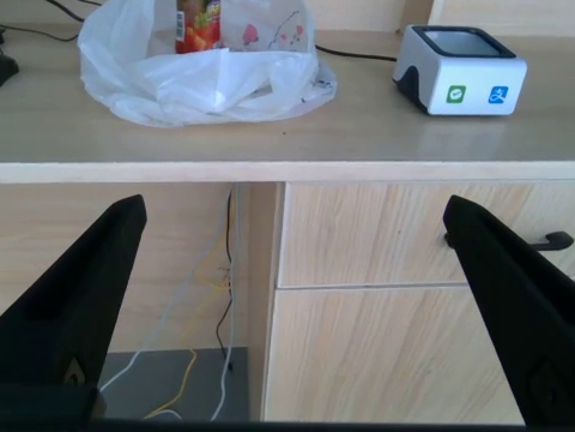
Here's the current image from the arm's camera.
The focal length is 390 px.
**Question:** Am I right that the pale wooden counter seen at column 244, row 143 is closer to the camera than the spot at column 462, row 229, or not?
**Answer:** Nope.

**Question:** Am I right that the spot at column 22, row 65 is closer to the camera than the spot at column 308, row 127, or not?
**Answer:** Nope.

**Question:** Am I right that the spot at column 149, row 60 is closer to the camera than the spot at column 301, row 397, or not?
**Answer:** Yep.

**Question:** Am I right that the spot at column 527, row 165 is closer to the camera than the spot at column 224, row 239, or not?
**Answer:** Yep.

